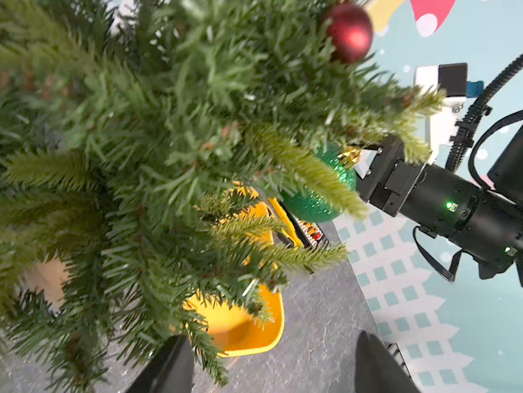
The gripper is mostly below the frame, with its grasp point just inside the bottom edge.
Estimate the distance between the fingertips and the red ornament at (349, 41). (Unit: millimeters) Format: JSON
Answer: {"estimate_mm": 133}
